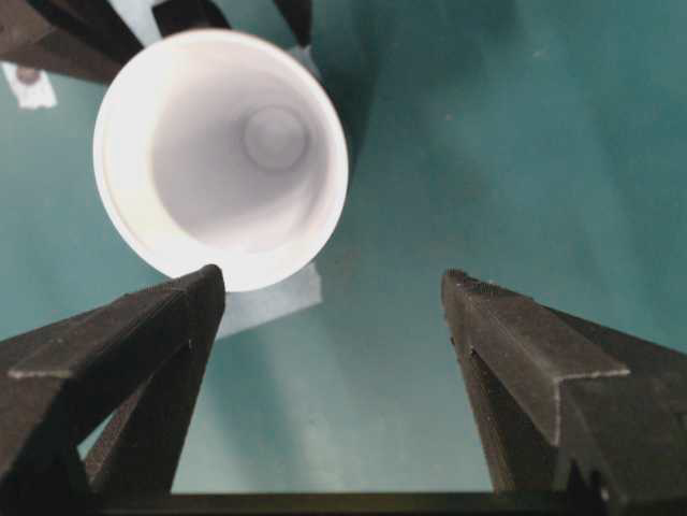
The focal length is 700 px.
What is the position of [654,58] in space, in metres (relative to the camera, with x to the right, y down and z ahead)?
(0.128, -0.085, 0.282)

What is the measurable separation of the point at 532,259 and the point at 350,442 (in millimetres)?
115

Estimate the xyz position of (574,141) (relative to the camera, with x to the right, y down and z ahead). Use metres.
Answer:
(0.098, -0.053, 0.289)

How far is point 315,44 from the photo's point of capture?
0.289 m

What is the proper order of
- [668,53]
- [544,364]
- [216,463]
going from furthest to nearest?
[216,463]
[668,53]
[544,364]

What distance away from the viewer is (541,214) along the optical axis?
0.295 m

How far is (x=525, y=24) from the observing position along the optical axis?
0.927 ft

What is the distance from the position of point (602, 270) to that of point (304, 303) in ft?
0.423

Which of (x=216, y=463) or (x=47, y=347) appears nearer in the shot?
(x=47, y=347)

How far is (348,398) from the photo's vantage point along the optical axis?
1.027 ft

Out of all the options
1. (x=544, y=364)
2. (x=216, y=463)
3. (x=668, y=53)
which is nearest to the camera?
(x=544, y=364)

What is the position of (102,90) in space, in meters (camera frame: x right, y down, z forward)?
(-0.101, -0.075, 0.297)

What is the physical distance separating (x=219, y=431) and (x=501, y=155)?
0.175 metres

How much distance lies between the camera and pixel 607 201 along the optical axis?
0.961 ft

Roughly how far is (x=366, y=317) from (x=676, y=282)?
133 mm

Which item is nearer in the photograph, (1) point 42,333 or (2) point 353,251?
(1) point 42,333

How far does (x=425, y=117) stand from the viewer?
0.291 metres

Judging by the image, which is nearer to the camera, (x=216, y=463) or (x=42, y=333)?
(x=42, y=333)

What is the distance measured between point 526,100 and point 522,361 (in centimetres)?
21.3

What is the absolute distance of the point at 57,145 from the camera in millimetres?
302

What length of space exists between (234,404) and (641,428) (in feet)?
0.845

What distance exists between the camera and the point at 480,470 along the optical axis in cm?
31.4

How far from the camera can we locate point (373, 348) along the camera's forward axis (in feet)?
1.012
